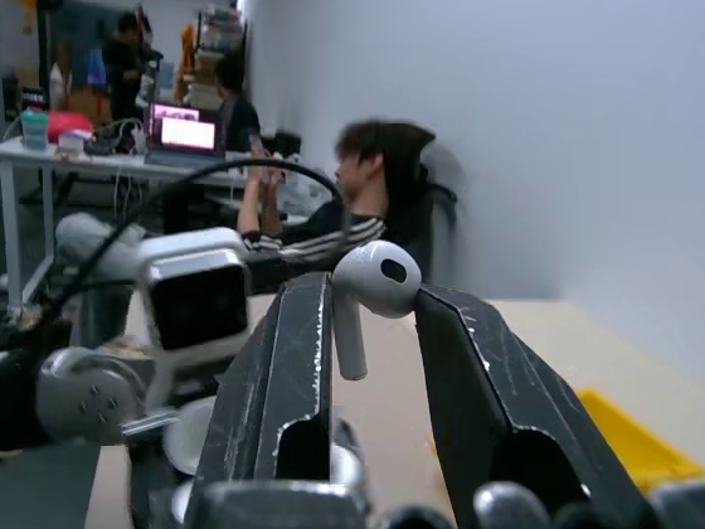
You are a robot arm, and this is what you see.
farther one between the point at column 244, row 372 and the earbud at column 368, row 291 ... The earbud at column 368, row 291
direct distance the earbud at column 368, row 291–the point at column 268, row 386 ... 4 centimeters
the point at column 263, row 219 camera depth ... 116 centimeters
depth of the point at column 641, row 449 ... 44 centimeters
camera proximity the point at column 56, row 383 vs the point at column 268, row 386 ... The point at column 268, row 386
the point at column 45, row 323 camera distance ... 27 centimeters
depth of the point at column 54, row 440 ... 28 centimeters
